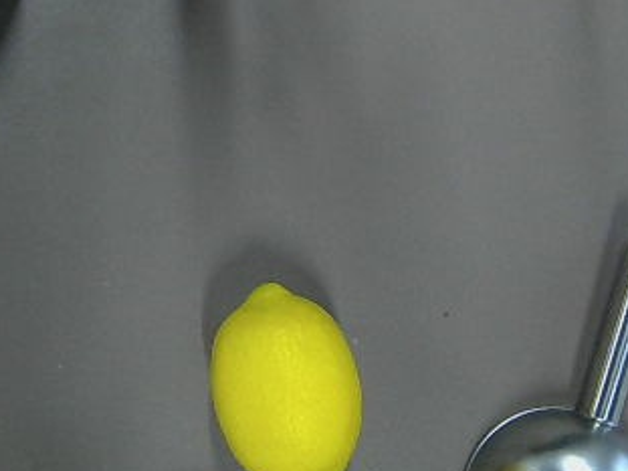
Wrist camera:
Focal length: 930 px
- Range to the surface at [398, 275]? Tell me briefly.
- In this image, the depth of the surface at [398, 275] is roughly 458 mm.
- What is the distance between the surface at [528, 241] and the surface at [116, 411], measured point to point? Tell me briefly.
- The straight-line distance between the surface at [528, 241] and the surface at [116, 411] is 214 mm.
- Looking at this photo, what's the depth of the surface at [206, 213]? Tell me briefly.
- The camera sees the surface at [206, 213] at a depth of 445 mm.
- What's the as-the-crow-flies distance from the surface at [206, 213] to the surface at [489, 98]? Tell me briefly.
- The surface at [206, 213] and the surface at [489, 98] are 150 mm apart.
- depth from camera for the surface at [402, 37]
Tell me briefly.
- The range from the camera to the surface at [402, 37] is 464 mm.
